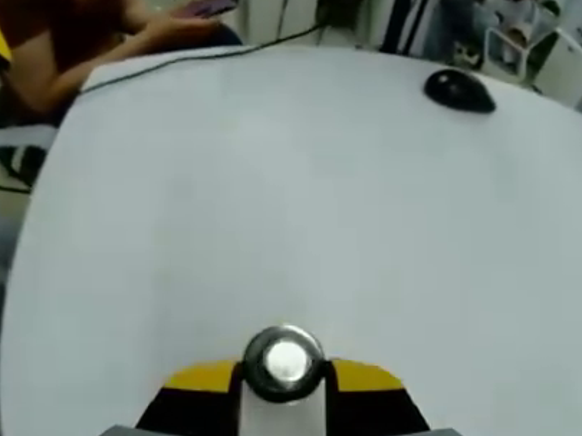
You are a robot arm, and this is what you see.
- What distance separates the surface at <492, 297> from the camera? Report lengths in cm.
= 19.7
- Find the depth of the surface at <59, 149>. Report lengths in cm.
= 23.7
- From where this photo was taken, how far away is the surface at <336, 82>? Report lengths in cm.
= 31.6
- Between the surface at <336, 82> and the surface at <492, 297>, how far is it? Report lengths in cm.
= 26.6
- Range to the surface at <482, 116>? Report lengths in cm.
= 32.7
